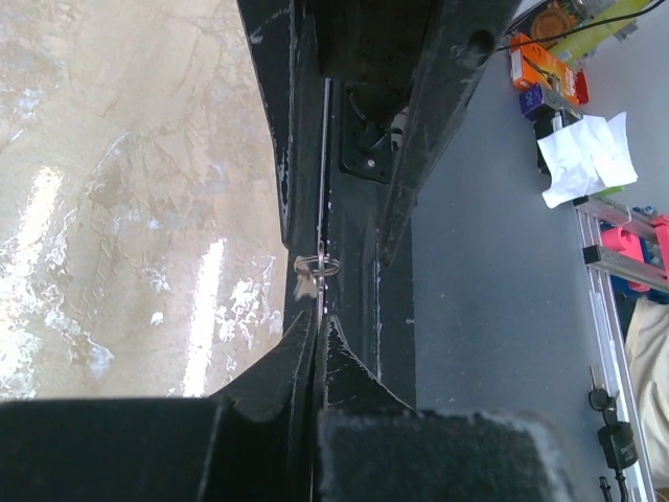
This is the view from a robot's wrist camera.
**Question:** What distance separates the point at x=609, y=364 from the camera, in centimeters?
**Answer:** 65.6 cm

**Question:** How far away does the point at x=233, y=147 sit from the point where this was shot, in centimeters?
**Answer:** 39.7 cm

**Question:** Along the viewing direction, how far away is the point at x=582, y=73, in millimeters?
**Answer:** 2647 mm

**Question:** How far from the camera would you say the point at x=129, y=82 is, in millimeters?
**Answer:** 358 mm

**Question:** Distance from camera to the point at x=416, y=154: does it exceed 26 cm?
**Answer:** No

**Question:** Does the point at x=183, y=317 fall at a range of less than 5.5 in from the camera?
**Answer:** No

